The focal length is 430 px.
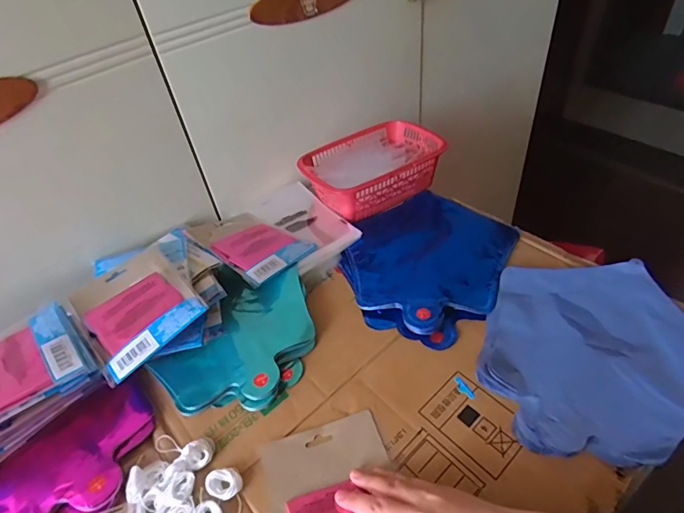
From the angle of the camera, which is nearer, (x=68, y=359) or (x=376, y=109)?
(x=68, y=359)

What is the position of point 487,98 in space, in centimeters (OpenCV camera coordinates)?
(45.5, -49.3, 135.5)

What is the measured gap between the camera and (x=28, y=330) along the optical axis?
0.477m

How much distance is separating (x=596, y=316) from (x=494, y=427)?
0.191m

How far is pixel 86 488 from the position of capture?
0.400 metres

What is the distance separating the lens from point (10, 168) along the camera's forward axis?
59.9 cm

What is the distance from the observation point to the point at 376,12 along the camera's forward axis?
72.8cm

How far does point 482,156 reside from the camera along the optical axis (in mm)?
1523

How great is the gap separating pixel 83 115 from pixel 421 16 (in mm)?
577

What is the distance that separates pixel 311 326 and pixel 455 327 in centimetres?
17.0

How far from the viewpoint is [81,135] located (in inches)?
25.01

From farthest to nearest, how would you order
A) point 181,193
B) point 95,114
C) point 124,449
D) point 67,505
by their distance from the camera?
1. point 181,193
2. point 95,114
3. point 124,449
4. point 67,505

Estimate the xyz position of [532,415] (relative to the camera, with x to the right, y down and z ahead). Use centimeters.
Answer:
(18.1, 15.1, 41.3)

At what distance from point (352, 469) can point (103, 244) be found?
20.66 inches

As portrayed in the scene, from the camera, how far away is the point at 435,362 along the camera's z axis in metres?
0.481

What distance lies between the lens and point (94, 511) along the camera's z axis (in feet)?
1.275

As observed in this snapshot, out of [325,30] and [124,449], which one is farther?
[325,30]

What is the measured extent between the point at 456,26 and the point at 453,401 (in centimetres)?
115.6

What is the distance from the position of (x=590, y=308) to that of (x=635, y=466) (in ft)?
0.591

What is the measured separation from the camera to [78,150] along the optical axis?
64.0 cm

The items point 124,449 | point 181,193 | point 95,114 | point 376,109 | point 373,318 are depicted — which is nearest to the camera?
point 124,449

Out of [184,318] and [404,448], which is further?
[184,318]

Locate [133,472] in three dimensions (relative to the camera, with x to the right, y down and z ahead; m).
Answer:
(-0.195, 0.202, 0.407)
